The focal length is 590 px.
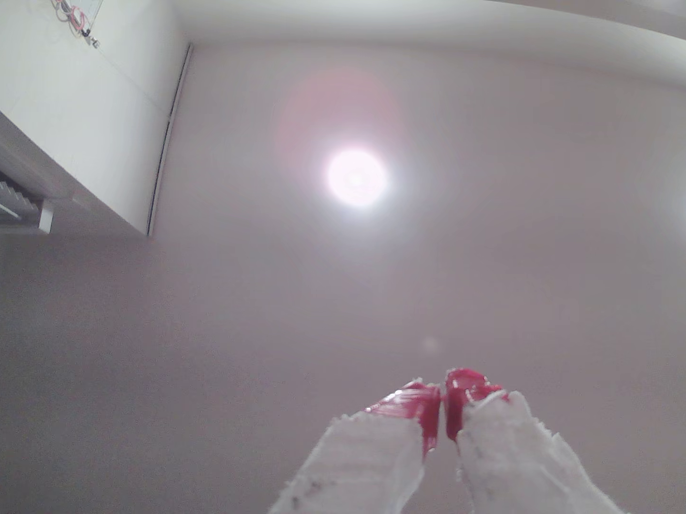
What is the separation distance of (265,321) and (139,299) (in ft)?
0.377

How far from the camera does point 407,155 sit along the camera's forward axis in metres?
0.482

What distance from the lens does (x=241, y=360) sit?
1.536ft

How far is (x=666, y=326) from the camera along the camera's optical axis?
0.456 m

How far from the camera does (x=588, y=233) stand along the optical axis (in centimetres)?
46.8

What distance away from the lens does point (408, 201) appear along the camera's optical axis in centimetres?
47.8

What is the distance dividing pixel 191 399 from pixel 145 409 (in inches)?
1.84

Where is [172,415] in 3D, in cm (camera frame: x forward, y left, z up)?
(46.5, 14.8, -13.4)

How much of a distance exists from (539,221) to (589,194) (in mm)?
54

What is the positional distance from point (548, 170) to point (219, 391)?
334 millimetres

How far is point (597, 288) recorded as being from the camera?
462mm

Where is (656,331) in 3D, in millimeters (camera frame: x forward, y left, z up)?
(456, -276, -66)

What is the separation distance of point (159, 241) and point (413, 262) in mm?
216

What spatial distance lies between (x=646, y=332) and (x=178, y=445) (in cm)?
42.0

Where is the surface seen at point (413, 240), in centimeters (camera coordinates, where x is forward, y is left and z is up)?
(47.4, -5.7, 1.3)

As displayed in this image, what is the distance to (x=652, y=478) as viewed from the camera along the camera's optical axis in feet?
1.441

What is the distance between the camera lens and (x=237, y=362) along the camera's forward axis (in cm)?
46.8

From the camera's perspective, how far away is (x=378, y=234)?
475 millimetres
